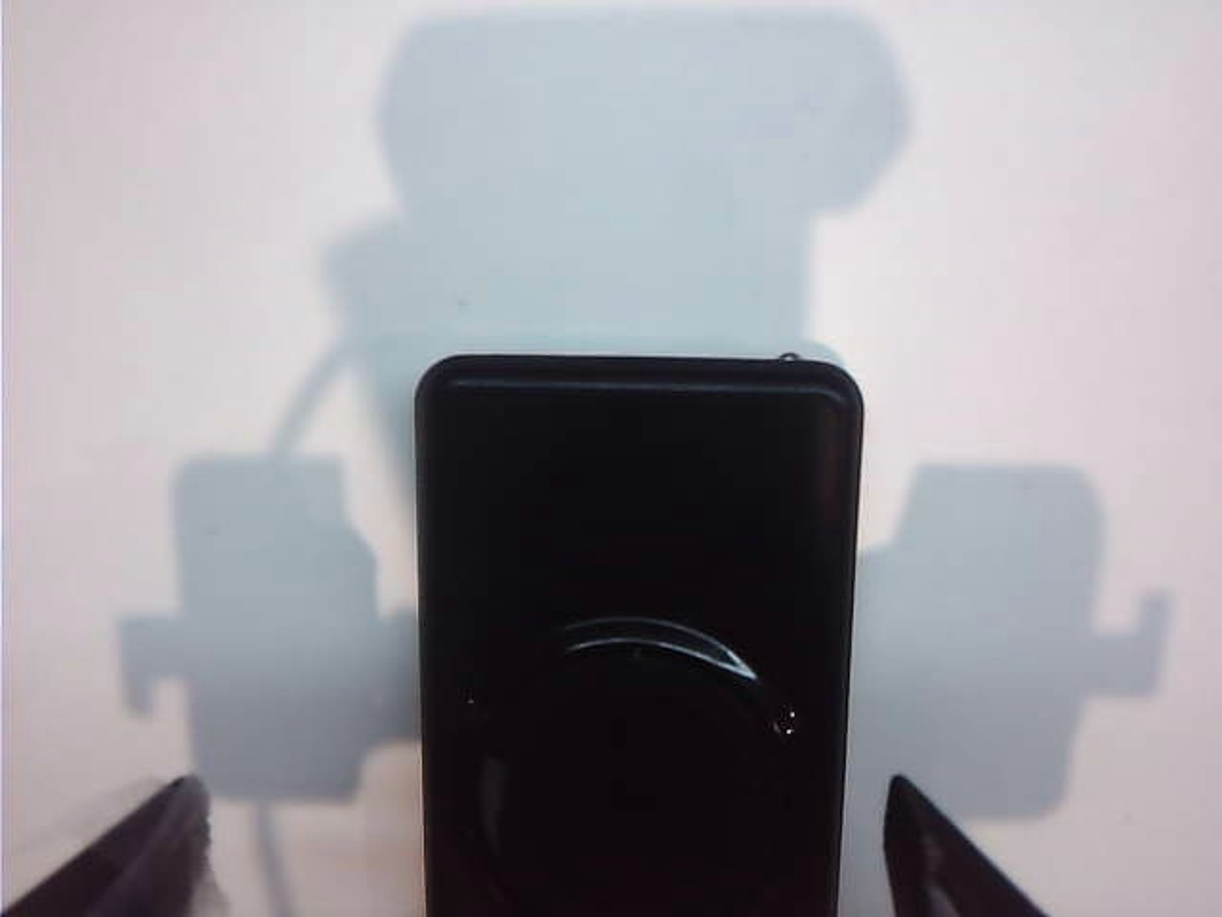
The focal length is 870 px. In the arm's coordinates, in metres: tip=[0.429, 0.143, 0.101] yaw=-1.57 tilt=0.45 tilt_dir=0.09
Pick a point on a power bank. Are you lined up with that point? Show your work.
Power bank: at (638, 631)
Where the gripper would land: (579, 668)
Error right in the image ≈ 0.009 m
Error up in the image ≈ 0.006 m
Image right, in the arm's axes = (cos(yaw), sin(yaw)) = (cos(-1.57), sin(-1.57)) = (0.001, -1.000)
Image up, in the arm's axes = (-sin(yaw), cos(yaw)) = (1.000, 0.001)
Move = error right × image right + error up × image up = 0.009 × (0.001, -1.000) + 0.006 × (1.000, 0.001) = (0.006, -0.009) m
New position = tip + move = (0.429, 0.143) + (0.006, -0.009) = (0.435, 0.134) m
Length of the move = √(0.006² + (-0.009)²) = 0.011 m
Lined up (within 0.02 m)? 0.011 < 0.02, so yes
